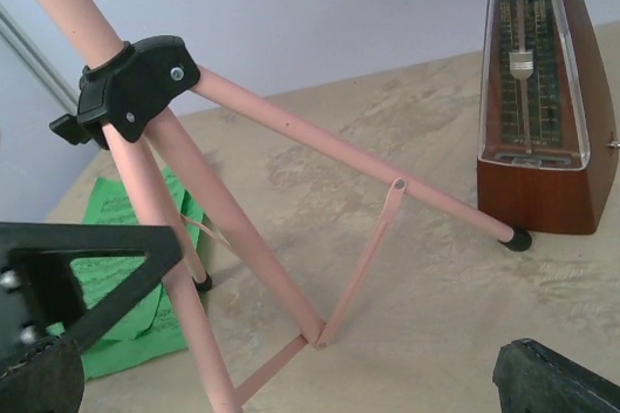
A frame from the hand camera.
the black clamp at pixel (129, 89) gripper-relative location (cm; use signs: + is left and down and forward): (7.1, -2.9, 13.1)
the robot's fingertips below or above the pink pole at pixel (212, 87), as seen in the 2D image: below
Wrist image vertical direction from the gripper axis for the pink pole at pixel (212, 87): up
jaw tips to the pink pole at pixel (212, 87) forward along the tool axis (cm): 15.3
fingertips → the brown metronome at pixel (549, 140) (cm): 31.5
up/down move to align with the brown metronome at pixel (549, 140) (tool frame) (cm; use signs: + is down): 3.1
